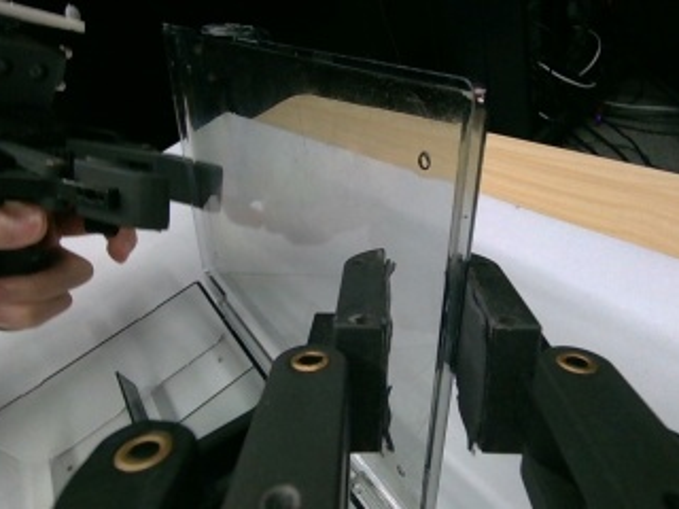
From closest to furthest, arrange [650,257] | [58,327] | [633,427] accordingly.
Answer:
[633,427], [650,257], [58,327]

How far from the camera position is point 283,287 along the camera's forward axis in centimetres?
17.8

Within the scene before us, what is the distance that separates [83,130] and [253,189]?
0.14m

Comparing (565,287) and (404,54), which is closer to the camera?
(565,287)

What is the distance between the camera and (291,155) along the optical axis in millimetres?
138

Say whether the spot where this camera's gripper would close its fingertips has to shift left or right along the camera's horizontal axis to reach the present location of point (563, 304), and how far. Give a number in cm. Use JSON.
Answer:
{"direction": "right", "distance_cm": 9.6}

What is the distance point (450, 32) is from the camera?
1.22m

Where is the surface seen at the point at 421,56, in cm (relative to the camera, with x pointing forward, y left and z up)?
(132.2, -23.8, 57.6)

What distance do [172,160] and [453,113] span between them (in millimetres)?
200

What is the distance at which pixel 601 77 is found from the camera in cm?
132.9

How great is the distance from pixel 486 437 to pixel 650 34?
1.57 meters

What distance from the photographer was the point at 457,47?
123.0 centimetres

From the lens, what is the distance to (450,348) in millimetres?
85

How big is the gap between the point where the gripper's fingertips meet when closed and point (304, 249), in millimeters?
48

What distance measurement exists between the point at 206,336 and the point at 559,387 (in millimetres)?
239

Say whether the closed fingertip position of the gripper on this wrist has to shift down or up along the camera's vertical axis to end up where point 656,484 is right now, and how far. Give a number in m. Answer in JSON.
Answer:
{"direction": "down", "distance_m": 0.017}

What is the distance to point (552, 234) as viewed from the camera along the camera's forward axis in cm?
26.1

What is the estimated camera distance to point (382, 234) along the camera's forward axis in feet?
0.31

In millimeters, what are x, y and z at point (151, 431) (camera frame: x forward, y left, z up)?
(59, 23, -22)

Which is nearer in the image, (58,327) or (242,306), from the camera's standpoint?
(242,306)

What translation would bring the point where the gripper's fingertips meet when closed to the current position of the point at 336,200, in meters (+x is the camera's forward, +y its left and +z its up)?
(0.001, 0.017, 0.020)

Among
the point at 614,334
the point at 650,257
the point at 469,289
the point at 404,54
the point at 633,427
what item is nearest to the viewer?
the point at 633,427

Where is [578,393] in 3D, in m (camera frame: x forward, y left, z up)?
(0.059, -0.031, -0.018)

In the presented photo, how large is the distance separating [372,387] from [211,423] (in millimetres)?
191

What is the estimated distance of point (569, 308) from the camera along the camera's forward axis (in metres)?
0.22

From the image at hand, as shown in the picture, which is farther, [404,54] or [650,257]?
[404,54]

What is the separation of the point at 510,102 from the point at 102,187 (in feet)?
4.02
